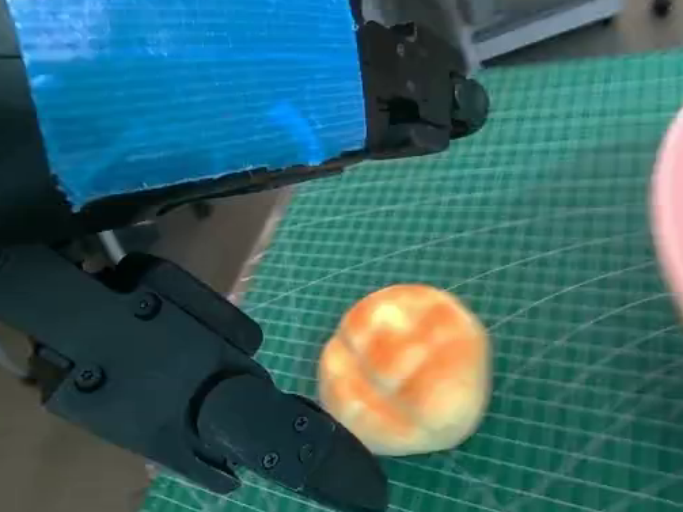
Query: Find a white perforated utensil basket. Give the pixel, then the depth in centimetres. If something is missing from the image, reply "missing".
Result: missing
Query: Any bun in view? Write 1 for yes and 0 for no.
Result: 1
